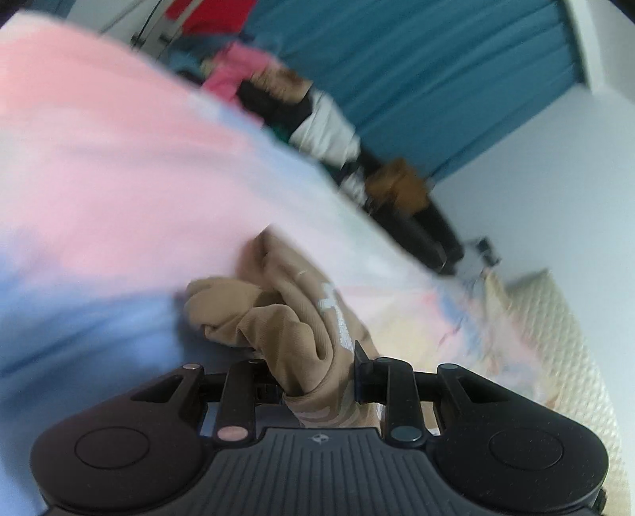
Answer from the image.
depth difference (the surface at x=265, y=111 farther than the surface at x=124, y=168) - 28.0 in
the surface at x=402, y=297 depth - 21.0 in
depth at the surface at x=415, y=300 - 23.2 in
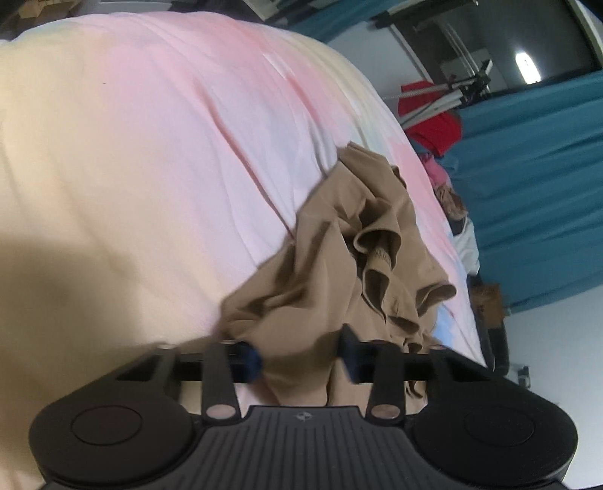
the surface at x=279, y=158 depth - 8.9 in
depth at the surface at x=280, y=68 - 10.8 in
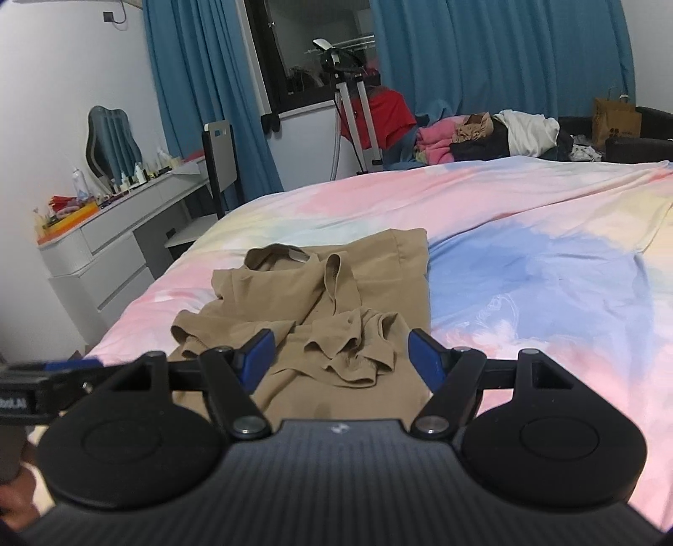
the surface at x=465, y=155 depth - 48.7 in
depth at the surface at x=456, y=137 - 53.0 in
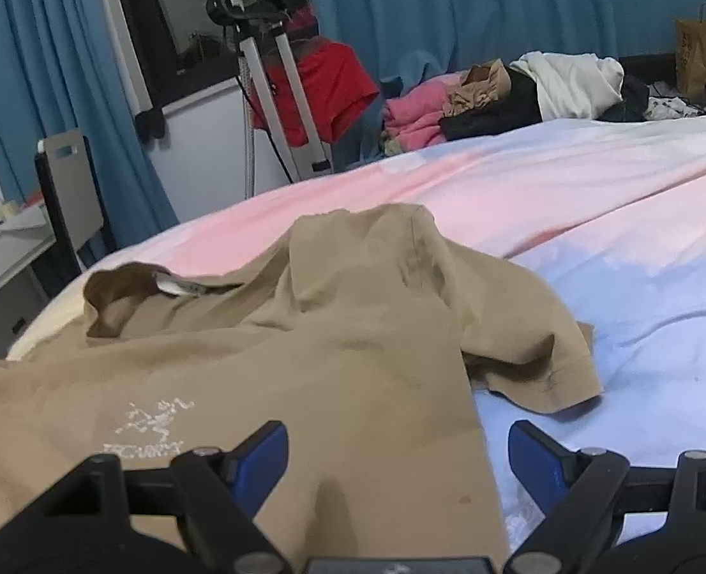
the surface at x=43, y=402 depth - 12.8 in
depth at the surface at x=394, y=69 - 57.3 in
